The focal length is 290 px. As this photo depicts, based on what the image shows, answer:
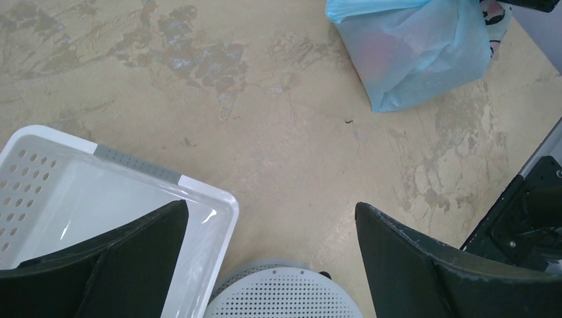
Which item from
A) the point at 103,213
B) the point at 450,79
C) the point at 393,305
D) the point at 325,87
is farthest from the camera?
the point at 325,87

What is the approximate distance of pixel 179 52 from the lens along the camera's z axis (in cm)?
37.8

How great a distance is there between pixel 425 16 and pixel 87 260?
389mm

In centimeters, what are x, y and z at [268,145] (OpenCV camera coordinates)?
(-2.3, -2.2, 38.4)

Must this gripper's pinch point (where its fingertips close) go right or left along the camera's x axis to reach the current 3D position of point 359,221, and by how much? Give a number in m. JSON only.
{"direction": "right", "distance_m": 0.045}

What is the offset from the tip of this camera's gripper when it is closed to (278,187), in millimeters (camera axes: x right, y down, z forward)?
(-2, 10, 228)

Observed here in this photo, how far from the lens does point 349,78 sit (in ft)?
1.42

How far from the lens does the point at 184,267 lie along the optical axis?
330mm

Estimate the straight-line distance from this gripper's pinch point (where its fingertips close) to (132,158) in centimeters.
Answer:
17.9

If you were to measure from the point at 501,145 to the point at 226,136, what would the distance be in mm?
460

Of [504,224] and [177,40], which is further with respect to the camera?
[504,224]

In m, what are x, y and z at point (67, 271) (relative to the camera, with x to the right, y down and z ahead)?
(-0.051, 0.026, 0.066)

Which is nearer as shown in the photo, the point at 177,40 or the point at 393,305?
the point at 393,305

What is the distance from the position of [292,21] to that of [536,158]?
1.573 ft

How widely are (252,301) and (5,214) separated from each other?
245 millimetres

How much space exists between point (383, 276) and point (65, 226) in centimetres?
34.5

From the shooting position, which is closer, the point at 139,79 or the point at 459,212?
the point at 139,79

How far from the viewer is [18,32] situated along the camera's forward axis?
0.34 metres

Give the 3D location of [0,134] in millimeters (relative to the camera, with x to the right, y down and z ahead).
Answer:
(-316, -30, 313)

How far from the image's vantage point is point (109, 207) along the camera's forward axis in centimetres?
32.3

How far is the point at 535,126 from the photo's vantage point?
0.51 metres

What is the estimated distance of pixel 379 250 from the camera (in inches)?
4.42

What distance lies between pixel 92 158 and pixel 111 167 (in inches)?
1.09

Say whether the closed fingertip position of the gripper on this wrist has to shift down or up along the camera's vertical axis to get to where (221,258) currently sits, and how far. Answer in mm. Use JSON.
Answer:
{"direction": "down", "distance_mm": 66}

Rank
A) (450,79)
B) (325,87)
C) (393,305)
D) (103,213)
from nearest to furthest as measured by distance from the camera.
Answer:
1. (393,305)
2. (103,213)
3. (450,79)
4. (325,87)

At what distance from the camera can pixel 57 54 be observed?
1.121 ft

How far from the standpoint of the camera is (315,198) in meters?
0.39
